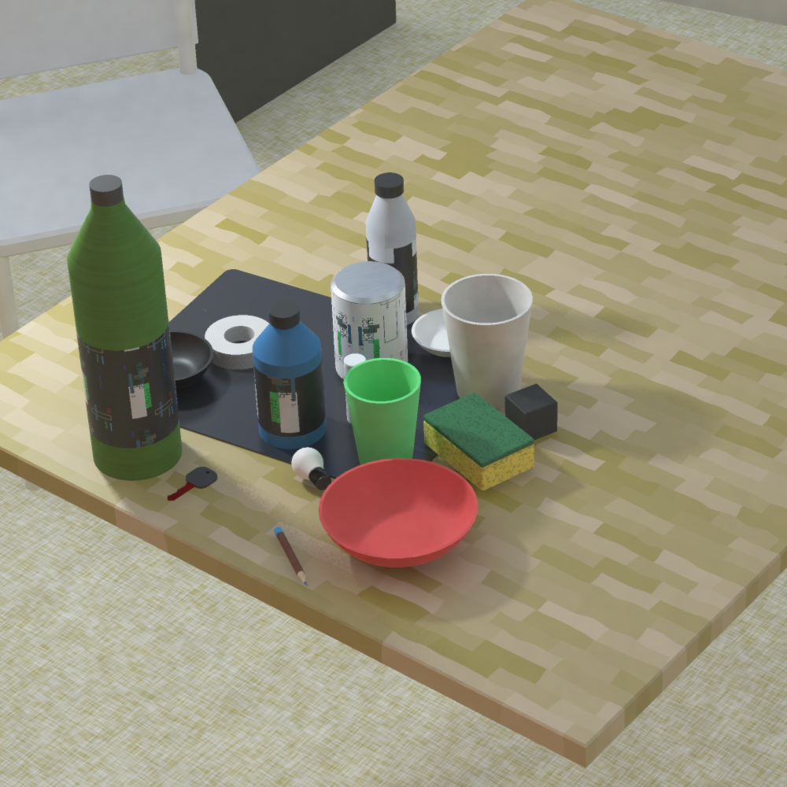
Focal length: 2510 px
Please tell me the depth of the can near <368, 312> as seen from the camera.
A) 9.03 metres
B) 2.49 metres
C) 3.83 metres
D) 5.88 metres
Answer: B) 2.49 metres
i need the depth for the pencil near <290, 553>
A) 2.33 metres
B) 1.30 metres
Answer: A) 2.33 metres
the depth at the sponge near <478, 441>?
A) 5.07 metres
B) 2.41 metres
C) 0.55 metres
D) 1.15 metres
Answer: B) 2.41 metres
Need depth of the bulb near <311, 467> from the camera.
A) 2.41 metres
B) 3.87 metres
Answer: A) 2.41 metres
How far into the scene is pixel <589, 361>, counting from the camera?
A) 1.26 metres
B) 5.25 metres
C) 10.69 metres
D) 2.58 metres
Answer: D) 2.58 metres
